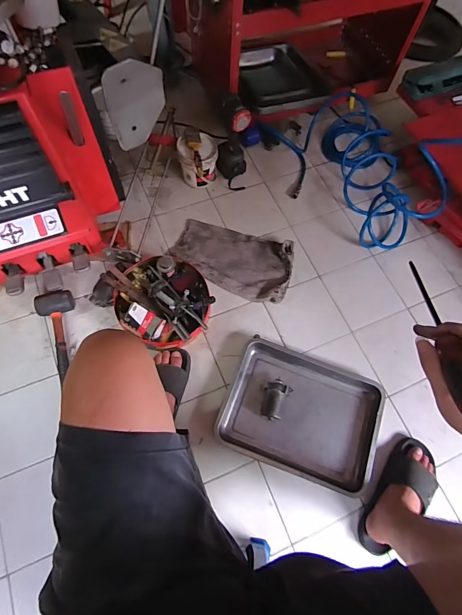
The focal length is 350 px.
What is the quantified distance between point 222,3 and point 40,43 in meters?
0.475

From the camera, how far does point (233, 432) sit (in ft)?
2.895

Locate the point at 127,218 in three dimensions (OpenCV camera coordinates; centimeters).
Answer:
(-33.0, -28.4, 111.1)

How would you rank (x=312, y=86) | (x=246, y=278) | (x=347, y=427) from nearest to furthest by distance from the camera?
(x=347, y=427) < (x=246, y=278) < (x=312, y=86)

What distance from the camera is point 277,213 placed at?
115.3cm

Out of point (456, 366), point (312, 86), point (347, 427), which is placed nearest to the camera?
point (456, 366)

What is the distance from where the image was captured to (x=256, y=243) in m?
1.086

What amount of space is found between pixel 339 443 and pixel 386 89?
50.06 inches

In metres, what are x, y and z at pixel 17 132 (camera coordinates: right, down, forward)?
(-0.393, -0.323, 0.642)

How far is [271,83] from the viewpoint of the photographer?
1319 mm

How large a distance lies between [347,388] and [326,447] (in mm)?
167

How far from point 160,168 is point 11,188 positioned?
51.8cm

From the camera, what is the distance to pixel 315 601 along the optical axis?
1.448 feet

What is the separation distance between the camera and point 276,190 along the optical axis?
118.3 cm

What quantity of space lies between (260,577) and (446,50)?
2.004 m

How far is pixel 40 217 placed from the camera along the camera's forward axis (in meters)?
0.808

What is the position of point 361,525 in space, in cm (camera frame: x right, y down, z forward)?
(30.4, 51.1, 81.6)

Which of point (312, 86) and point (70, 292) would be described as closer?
point (70, 292)

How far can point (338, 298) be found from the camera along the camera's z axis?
1.036m

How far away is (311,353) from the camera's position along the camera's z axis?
3.291 ft

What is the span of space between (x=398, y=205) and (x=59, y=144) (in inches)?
37.09

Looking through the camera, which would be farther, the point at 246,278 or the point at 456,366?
the point at 246,278
